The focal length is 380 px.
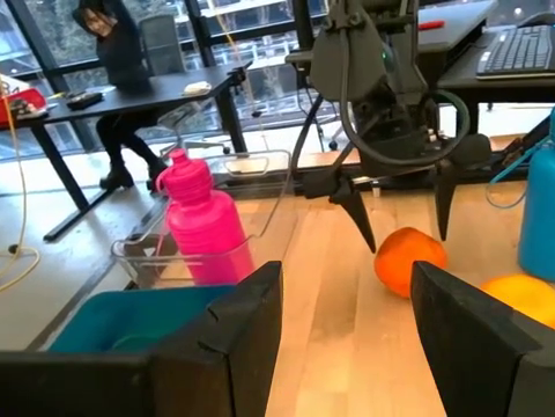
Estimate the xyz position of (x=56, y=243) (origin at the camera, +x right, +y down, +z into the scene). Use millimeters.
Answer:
(-1445, 233, 2566)

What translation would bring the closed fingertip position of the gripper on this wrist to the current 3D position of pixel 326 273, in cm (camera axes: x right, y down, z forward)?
(4.4, 6.3, 36.2)

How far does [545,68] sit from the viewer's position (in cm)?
71.0

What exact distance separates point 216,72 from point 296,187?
183.7cm

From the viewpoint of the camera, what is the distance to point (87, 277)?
2149 millimetres

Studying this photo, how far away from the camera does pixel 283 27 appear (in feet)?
9.799

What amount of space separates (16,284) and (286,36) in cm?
250.5

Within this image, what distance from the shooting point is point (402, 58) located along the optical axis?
29.6 cm

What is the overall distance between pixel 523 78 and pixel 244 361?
34.90 inches

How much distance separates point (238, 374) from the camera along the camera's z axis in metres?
0.065

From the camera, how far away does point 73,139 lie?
12.387 ft

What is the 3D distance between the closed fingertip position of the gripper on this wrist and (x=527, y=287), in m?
0.287

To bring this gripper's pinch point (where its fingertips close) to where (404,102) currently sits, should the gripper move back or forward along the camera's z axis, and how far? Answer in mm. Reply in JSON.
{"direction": "forward", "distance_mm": 208}

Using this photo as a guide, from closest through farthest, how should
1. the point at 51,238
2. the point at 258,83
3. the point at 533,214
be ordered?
the point at 533,214, the point at 51,238, the point at 258,83

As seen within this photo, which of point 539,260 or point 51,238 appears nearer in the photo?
point 539,260

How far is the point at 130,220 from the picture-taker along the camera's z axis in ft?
8.636

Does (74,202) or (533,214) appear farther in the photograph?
(74,202)

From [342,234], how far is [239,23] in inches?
116.41

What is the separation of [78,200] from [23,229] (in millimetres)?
408

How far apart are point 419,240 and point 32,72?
4.089 meters

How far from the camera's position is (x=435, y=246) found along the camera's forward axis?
0.375 metres

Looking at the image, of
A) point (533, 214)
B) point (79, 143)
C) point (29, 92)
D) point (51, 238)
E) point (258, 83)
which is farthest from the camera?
point (79, 143)

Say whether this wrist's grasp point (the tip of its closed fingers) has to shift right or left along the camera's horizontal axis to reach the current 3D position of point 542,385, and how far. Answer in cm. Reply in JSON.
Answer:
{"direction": "right", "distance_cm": 1.8}

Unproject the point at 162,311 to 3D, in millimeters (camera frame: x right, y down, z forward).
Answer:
(-126, 114, 424)

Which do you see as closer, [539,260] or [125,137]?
[539,260]

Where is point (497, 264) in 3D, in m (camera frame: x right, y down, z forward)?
(0.256, 0.065, 0.413)

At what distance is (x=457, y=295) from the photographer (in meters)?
0.077
